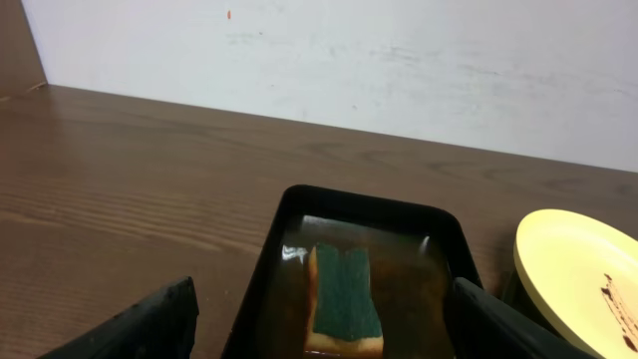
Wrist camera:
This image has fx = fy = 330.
How far left/right must the TCP travel to sit in line with the small rectangular tray @ [409, 233], in cm? No need to be exact.
right by 10
left shift needed to align gripper with the yellow plate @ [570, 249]? True or false?
false
How far away along the pointing direction is the yellow plate from the gripper fingertips, in cm? No need to be exact.
21
How much more must the gripper move forward for its fingers to be level with the small rectangular tray @ [409, 233], in cm? No need to be exact.
23
